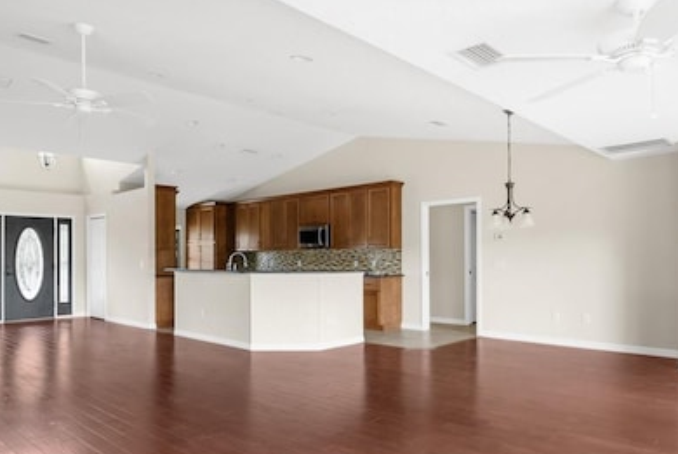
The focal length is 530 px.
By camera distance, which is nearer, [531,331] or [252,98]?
[252,98]

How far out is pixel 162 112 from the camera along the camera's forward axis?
688 cm

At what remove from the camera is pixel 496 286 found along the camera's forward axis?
7.85m

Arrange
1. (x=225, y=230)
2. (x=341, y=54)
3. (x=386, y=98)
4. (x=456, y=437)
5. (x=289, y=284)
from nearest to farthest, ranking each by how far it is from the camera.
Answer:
(x=456, y=437), (x=341, y=54), (x=386, y=98), (x=289, y=284), (x=225, y=230)

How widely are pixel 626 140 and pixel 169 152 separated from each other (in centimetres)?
638

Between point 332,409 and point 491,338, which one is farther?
point 491,338

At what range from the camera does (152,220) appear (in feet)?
28.3

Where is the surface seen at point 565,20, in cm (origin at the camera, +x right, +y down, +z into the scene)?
(114, -104, 287)

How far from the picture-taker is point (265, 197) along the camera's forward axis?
10626 millimetres

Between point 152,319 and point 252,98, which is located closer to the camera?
point 252,98

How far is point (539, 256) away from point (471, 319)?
2.28 metres

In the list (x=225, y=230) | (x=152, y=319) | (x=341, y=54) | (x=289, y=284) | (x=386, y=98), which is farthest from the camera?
(x=225, y=230)

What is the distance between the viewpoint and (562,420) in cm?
389

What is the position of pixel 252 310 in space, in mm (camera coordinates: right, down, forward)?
(-1122, 1086, 6633)

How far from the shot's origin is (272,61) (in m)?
4.60

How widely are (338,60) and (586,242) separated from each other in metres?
4.44

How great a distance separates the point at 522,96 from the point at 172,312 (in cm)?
680

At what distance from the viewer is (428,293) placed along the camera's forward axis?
8681 mm

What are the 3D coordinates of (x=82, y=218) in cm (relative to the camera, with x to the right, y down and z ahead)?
(-522, -16, 1033)

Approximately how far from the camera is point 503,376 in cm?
529

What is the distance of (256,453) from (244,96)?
13.1 ft

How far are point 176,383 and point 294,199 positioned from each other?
220 inches

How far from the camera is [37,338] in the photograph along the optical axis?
7.38m
